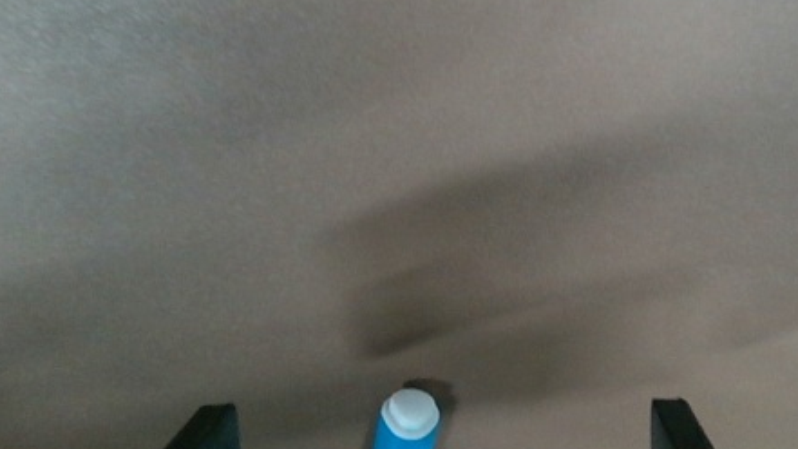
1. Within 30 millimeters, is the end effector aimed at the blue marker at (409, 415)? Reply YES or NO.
YES
